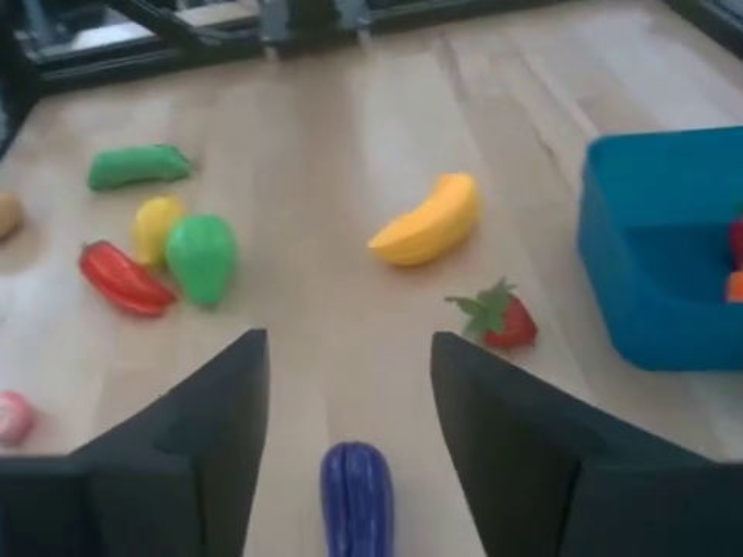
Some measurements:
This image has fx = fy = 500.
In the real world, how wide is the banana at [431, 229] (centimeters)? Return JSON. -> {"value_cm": 3.5}
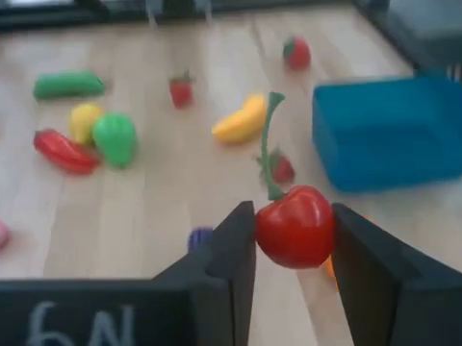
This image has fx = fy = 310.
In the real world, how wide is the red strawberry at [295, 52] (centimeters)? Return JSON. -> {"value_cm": 4.3}
